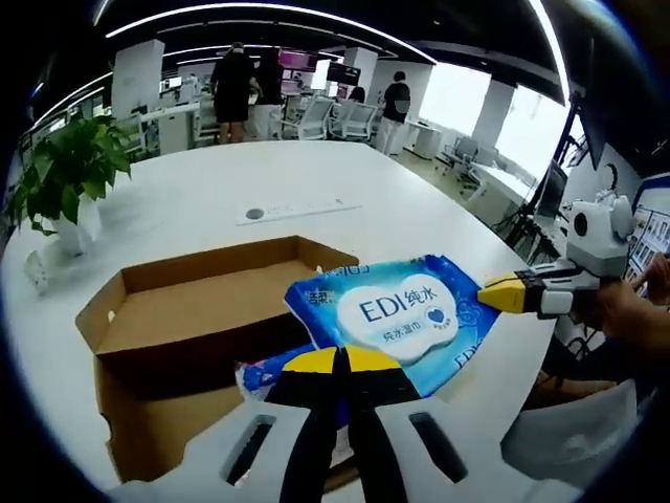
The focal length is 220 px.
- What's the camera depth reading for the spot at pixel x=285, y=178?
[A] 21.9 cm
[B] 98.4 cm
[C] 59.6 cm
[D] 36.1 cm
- C
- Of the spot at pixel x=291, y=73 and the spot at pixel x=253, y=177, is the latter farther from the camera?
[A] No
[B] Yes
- A
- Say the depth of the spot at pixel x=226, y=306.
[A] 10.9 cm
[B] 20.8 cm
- B
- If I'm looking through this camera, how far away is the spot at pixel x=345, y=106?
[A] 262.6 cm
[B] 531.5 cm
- A
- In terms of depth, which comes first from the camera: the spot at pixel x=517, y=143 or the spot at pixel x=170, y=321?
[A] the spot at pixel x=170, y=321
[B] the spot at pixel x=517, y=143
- A
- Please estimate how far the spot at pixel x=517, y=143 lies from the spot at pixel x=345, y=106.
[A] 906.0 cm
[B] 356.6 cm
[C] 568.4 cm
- B
